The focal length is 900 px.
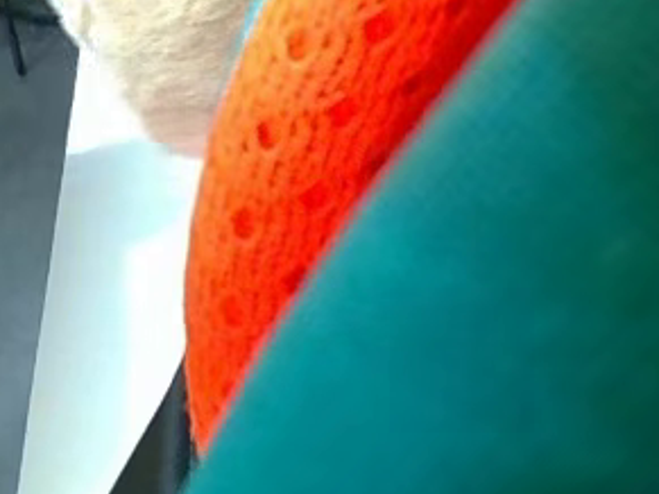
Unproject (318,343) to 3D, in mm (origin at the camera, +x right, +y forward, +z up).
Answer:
(-1, 55, -6)

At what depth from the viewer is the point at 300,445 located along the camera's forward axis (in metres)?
0.06

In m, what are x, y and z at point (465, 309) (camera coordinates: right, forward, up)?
(0.008, 0.055, -0.004)

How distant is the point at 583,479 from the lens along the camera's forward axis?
2.43 inches

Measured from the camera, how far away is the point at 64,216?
15.88 inches

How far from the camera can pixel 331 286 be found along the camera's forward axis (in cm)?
5.4

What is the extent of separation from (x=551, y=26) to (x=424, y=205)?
0.01 metres

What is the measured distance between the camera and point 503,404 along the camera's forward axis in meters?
0.06

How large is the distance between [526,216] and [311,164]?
0.01 meters

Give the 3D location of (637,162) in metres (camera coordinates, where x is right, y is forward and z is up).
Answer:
(0.019, 0.058, 0.005)

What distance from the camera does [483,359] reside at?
0.06 m

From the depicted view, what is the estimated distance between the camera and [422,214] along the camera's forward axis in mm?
54

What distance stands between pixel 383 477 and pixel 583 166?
2.3cm

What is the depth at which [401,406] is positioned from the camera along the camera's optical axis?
2.20 inches

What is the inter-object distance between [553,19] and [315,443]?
0.098 feet

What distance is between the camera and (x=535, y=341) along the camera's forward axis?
57 mm
